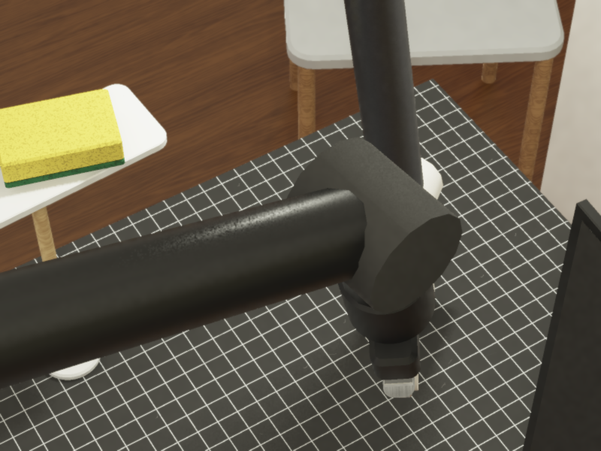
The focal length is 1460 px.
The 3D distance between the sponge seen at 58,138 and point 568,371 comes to 43.6 centimeters.
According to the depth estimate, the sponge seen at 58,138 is 116.0 centimeters from the camera.
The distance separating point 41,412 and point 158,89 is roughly 159.5 centimeters.
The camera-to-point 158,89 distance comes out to 288.2 centimeters.
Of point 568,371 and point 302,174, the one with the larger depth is point 568,371.
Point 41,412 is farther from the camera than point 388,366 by 35.9 centimeters.
